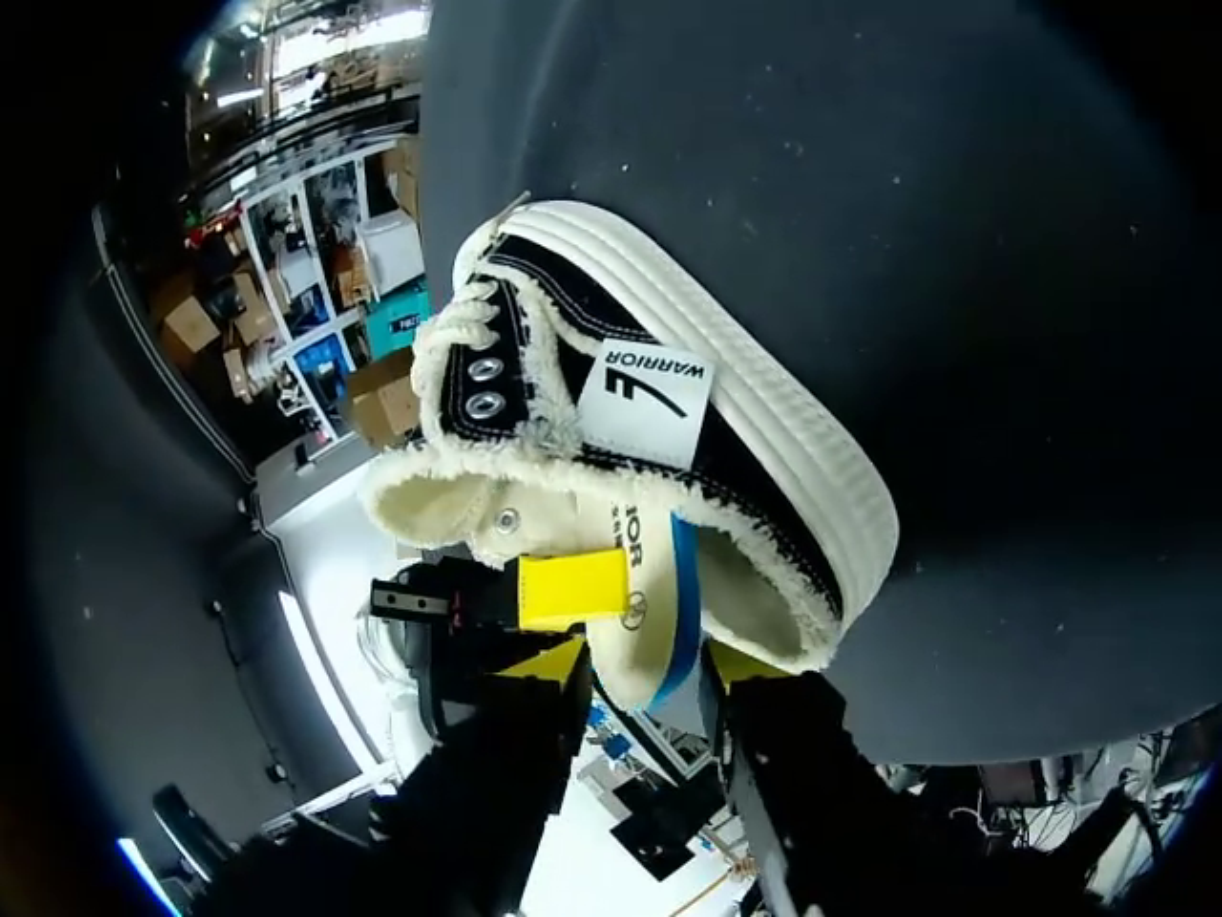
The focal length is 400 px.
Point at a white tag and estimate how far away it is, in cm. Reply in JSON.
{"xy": [642, 402], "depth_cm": 10.8}
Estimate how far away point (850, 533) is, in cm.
10.0
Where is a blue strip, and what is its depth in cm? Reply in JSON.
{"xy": [684, 654], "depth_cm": 10.1}
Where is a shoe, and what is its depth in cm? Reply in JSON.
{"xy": [503, 472], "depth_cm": 9.5}
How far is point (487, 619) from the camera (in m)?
0.168
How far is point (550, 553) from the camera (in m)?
0.153
